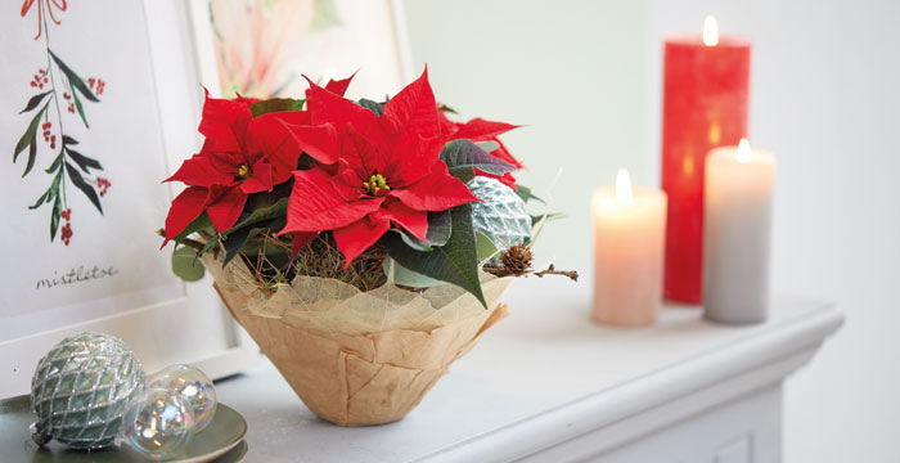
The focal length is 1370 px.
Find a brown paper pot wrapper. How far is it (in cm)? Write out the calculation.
Location: (359, 337)
Endpoints: (238, 322), (469, 347)
Span in the image = sqrt((469 - 238)^2 + (347 - 322)^2) = 232 px
Actual span ≈ 15.6 cm
Distance = focal length * actual span / span in the image = 1370 * 15.6 / 232 = 92.1 cm
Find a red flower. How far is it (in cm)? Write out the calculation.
Location: (370, 169)
Endpoints: (283, 230), (440, 130)
Span in the image = sqrt((440 - 283)^2 + (230 - 130)^2) = 186 px
Actual span ≈ 11.8 cm
Distance = focal length * actual span / span in the image = 1370 * 11.8 / 186 = 86.9 cm
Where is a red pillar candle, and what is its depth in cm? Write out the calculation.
Location: (693, 135)
Endpoints: (675, 300), (711, 17)
Span in the image = sqrt((711 - 675)^2 + (300 - 17)^2) = 285 px
Actual span ≈ 26.3 cm
Distance = focal length * actual span / span in the image = 1370 * 26.3 / 285 = 126.4 cm
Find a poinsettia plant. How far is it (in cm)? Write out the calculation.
Location: (342, 190)
Endpoints: (169, 179), (527, 198)
Span in the image = sqrt((527 - 169)^2 + (198 - 179)^2) = 359 px
Actual span ≈ 23.1 cm
Distance = focal length * actual span / span in the image = 1370 * 23.1 / 359 = 88.2 cm
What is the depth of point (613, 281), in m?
1.222
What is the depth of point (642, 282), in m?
1.216
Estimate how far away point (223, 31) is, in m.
1.112
